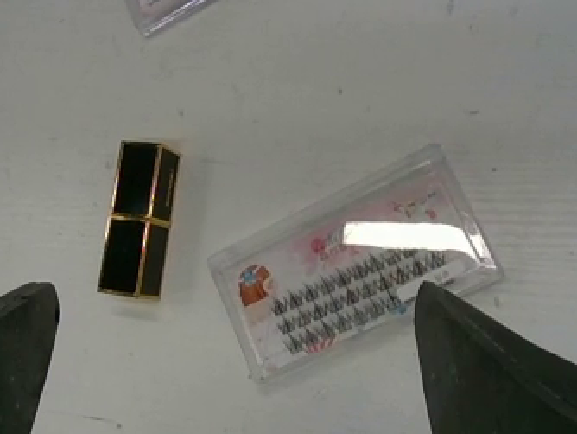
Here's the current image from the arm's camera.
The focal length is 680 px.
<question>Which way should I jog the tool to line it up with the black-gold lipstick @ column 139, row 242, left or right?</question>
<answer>left</answer>
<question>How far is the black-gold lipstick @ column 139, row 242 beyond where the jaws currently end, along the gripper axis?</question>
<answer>11.2 cm</answer>
